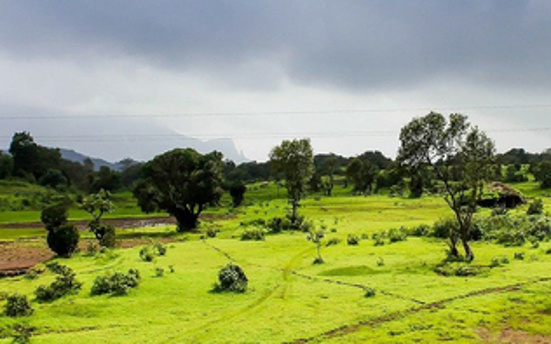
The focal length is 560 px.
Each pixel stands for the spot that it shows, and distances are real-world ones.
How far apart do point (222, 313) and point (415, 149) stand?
71.0 ft

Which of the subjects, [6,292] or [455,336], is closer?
[455,336]

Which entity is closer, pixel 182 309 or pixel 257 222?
pixel 182 309

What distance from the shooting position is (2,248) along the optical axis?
57.2 meters

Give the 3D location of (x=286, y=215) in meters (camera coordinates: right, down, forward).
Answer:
(1.62, 4.93, 65.80)

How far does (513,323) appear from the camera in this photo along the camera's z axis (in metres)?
21.3

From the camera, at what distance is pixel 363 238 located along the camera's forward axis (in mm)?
49419

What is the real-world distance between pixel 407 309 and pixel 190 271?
14.1 metres

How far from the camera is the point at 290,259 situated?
1525 inches

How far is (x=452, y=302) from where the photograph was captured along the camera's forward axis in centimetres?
2465

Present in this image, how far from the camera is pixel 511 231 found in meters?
47.0

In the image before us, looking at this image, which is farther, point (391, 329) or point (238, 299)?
point (238, 299)

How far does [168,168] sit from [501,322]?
5016 cm

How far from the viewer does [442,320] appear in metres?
21.9

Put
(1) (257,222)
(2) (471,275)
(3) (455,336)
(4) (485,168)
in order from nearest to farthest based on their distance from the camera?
(3) (455,336) < (2) (471,275) < (4) (485,168) < (1) (257,222)

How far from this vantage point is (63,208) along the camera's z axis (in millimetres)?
49407

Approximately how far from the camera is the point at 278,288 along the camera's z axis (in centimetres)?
2925

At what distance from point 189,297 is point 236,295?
211cm

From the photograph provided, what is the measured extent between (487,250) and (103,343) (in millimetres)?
28812

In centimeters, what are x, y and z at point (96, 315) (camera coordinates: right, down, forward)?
(-708, 575, 2538)

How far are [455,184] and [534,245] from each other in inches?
352

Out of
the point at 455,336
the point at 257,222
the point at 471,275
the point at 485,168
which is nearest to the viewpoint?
the point at 455,336

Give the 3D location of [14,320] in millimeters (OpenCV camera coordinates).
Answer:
(-9864, 5619, 24637)
